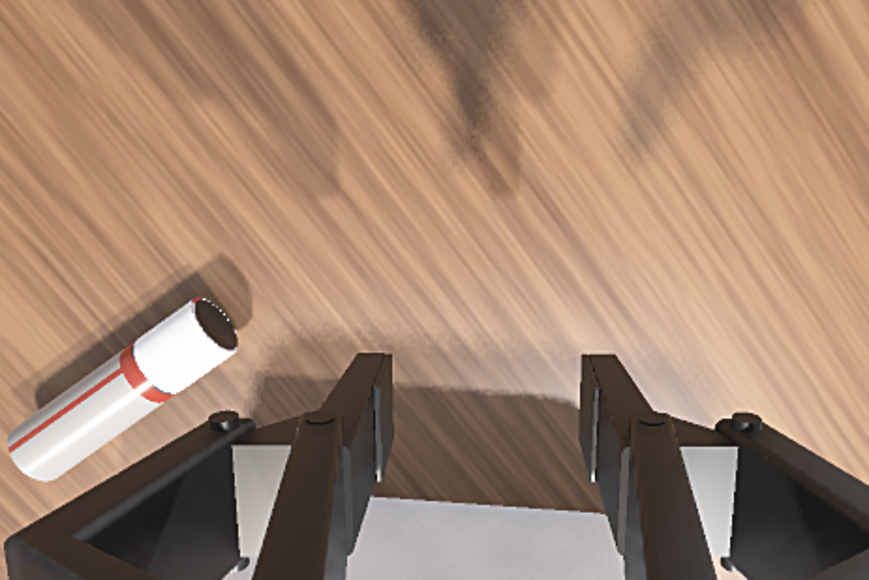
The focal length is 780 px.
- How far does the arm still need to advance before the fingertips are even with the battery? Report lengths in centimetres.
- 4.3 cm.
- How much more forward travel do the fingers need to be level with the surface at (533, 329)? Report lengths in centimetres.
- The surface at (533, 329): 6.4 cm.
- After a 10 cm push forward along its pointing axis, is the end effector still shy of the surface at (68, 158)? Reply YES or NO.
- NO
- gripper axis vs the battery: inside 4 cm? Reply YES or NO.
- NO
